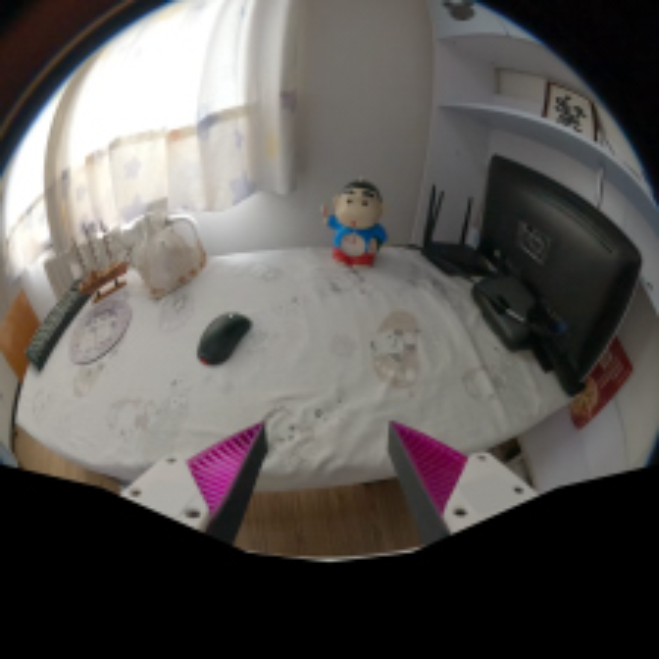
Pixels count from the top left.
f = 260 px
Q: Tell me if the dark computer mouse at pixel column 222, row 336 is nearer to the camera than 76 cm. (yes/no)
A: yes
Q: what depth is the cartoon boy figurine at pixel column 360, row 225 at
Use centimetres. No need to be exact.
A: 56 cm
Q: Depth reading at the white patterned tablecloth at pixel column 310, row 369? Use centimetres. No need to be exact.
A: 43 cm
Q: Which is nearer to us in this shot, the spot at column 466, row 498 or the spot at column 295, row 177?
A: the spot at column 466, row 498
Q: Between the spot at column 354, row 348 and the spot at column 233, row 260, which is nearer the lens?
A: the spot at column 354, row 348
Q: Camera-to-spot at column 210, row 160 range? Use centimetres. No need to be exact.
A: 56 cm
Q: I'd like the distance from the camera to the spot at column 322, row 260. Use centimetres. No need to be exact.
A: 68 cm
